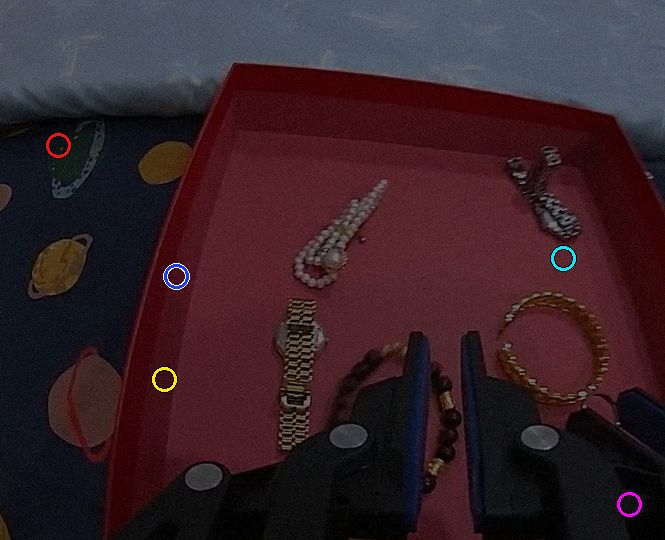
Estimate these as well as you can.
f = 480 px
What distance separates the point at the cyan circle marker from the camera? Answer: 9.6 inches
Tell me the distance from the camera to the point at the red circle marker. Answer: 10.8 inches
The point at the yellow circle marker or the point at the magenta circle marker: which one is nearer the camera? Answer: The point at the magenta circle marker
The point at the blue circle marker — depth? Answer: 7.8 inches
